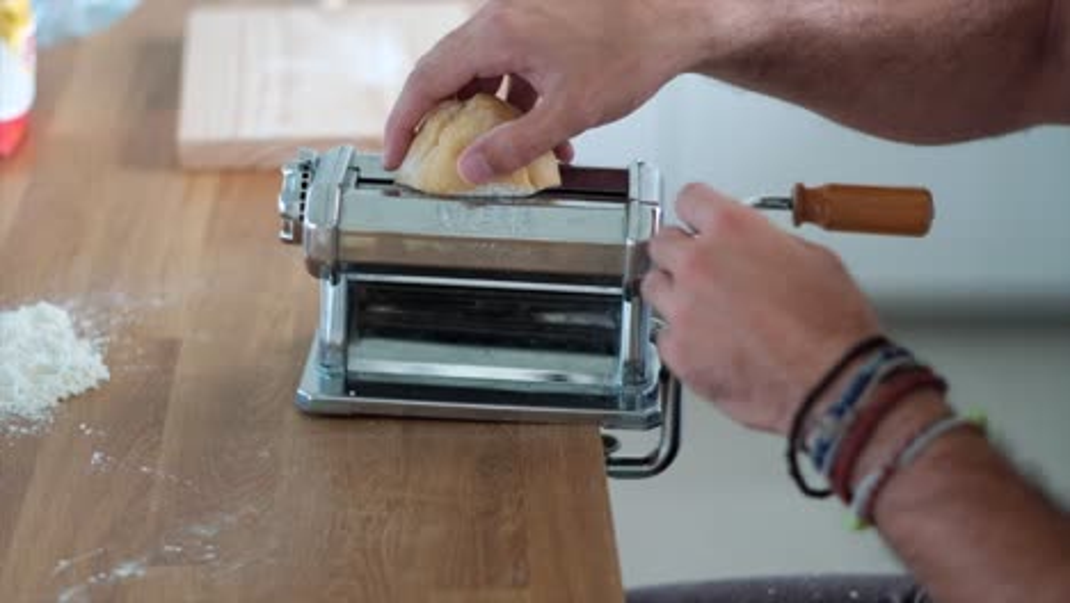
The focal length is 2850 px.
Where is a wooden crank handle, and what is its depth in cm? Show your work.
Position in the image: (865, 208)
Endpoints: (794, 204), (931, 213)
Apparent size = sqrt((931 - 794)**2 + (213 - 204)**2) = 137 px
Real size ~ 6.8 cm
Depth = focal length * real size / apparent size = 2850 * 6.8 / 137 = 141.5 cm
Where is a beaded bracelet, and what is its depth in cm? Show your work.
Position in the image: (810, 405)
Endpoints: (792, 478), (869, 336)
Apparent size = sqrt((869 - 792)**2 + (478 - 336)**2) = 162 px
Real size ~ 7.3 cm
Depth = focal length * real size / apparent size = 2850 * 7.3 / 162 = 128.4 cm
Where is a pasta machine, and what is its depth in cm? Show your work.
Position in the image: (481, 302)
Endpoints: (280, 234), (677, 384)
Apparent size = sqrt((677 - 280)**2 + (384 - 234)**2) = 424 px
Real size ~ 21.8 cm
Depth = focal length * real size / apparent size = 2850 * 21.8 / 424 = 146.5 cm
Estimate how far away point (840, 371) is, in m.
1.286
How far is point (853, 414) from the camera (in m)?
1.278
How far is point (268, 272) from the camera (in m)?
1.607
